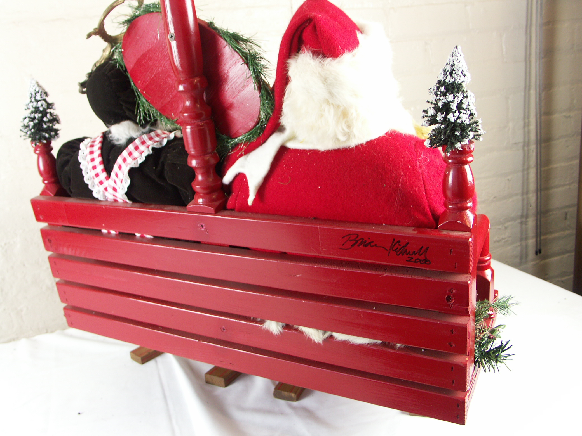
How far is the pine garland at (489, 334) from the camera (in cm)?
69.2
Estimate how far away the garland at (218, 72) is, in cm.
71.6
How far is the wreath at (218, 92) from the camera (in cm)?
71.6
